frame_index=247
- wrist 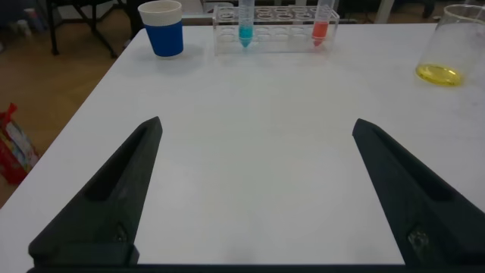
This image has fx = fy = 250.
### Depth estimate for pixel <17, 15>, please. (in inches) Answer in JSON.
{"value_in": 96.8}

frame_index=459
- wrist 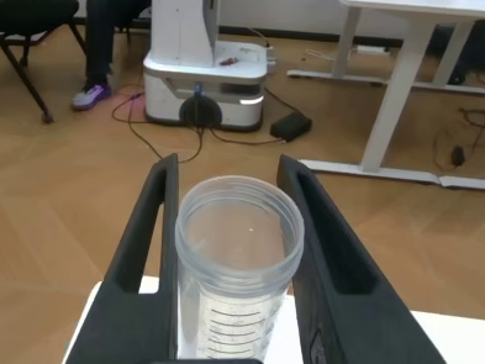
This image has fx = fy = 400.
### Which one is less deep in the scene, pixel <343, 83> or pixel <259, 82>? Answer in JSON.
{"value": "pixel <259, 82>"}

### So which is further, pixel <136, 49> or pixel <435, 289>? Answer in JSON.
{"value": "pixel <136, 49>"}

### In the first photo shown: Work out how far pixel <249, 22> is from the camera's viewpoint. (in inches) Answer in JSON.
{"value_in": 18.1}

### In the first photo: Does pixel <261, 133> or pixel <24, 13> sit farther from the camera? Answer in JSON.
{"value": "pixel <24, 13>"}

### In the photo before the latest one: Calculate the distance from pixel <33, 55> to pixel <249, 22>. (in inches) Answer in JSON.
{"value_in": 99.8}

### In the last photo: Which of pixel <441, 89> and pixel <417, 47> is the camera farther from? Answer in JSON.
{"value": "pixel <441, 89>"}

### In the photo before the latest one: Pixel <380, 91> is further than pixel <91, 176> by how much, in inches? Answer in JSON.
{"value_in": 4.8}

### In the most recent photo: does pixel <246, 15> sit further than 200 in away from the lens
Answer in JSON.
{"value": false}

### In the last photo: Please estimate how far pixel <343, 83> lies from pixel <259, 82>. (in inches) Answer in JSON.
{"value_in": 33.9}

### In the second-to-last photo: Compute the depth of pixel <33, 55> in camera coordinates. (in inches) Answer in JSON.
{"value_in": 84.4}

